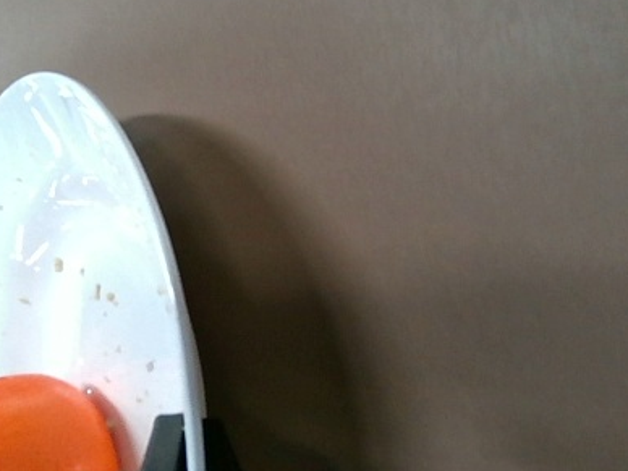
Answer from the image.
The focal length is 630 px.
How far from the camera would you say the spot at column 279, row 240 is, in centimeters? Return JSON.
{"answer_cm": 18.0}

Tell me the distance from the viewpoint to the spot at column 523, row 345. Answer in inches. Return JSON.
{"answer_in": 5.3}

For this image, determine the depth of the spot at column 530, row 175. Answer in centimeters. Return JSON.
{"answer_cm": 13.2}

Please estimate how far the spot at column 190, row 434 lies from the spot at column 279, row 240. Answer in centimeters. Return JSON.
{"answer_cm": 6.6}

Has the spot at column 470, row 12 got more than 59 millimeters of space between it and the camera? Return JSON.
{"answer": true}

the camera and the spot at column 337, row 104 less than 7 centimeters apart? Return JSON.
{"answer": false}

